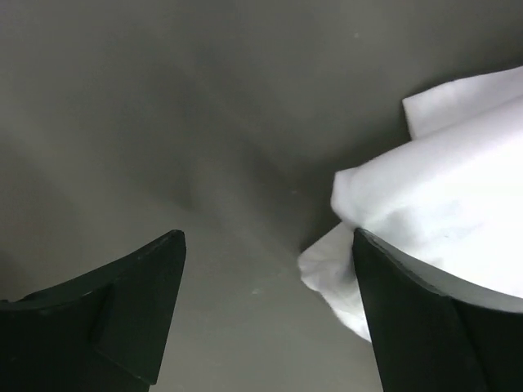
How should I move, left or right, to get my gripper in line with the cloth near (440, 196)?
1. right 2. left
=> 1. right
